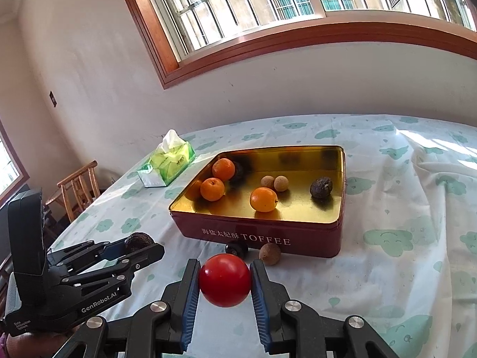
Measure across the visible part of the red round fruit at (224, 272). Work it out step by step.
True span ~ 2.9 cm
Endpoints: (224, 253), (224, 307)
Apparent span = 307 - 253 = 54 px
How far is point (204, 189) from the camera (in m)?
0.358
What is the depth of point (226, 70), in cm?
70.9
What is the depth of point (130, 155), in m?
1.498
